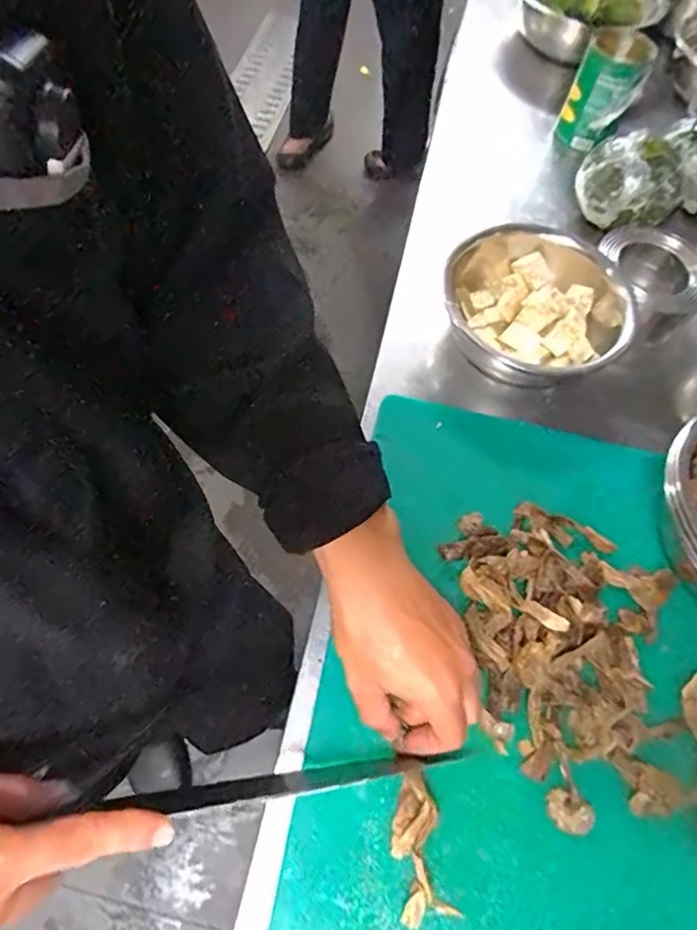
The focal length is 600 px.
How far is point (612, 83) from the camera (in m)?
0.692
